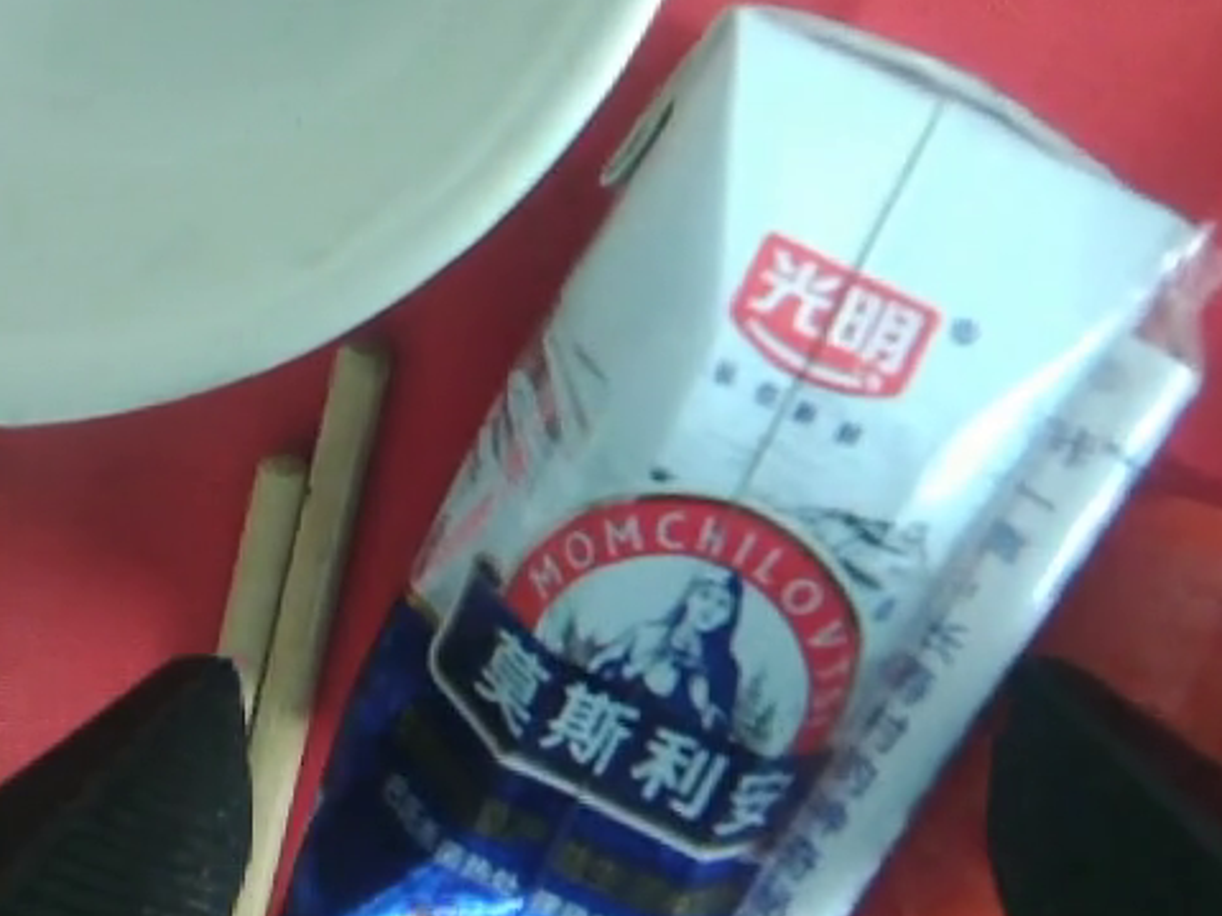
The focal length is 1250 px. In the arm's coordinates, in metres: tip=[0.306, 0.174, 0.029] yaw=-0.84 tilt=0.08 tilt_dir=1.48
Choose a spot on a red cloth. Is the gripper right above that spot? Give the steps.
Red cloth: at (1213, 3)
Spot straight below the gripper: (630, 753)
Offset right in the picture ≈ 0.062 m
Offset up in the picture ≈ 0.069 m
Picture right, in the arm's axes = (cos(yaw), sin(yaw)) = (cos(-0.84), sin(-0.84)) = (0.667, -0.745)
Picture up, in the arm's axes = (-sin(yaw), cos(yaw)) = (0.745, 0.667)
Move = offset right * picture right + offset up * picture up = 0.062 * (0.667, -0.745) + 0.069 * (0.745, 0.667) = (0.093, 0.000) m
New position = tip + move = (0.306, 0.174) + (0.093, 0.000) = (0.399, 0.174) m
Distance to move = sqrt(0.093^2 + 0.000^2) = 0.093 m
Lined up (within 0.02 m)? 0.093 >= 0.02, so no
